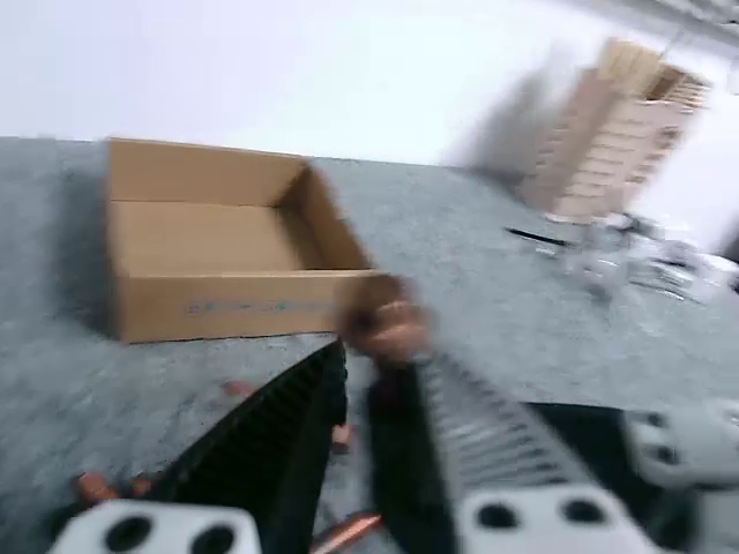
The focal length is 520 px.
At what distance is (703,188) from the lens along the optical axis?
3.033 ft

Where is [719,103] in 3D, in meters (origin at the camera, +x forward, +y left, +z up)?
(0.785, -0.529, 0.263)

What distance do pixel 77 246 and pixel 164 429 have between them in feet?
0.474

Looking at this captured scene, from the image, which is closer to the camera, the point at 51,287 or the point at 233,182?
the point at 51,287

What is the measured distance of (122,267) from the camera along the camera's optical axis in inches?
10.55

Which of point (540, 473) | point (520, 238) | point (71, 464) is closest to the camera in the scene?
point (540, 473)

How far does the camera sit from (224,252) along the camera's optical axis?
0.364 meters

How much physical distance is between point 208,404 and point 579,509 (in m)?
0.232

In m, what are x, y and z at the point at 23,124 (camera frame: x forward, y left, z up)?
(0.408, 0.271, 0.120)

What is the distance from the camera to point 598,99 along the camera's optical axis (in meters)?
0.600

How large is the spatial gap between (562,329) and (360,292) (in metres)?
0.199

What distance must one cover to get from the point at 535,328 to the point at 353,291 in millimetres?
175

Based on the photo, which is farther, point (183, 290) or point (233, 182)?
point (233, 182)

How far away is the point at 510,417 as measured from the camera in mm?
87

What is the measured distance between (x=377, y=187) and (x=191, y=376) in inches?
11.58

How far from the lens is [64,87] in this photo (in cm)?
40.6

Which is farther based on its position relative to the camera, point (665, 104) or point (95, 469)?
point (665, 104)

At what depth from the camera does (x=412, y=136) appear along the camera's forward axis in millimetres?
579

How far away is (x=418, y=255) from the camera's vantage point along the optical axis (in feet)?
1.463

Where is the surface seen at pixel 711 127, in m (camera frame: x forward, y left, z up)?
(0.815, -0.535, 0.235)

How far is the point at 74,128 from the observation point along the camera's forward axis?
0.427 metres

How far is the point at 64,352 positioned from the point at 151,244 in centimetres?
10.1

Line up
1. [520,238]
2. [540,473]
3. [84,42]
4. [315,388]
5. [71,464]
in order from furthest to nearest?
[520,238]
[84,42]
[71,464]
[315,388]
[540,473]
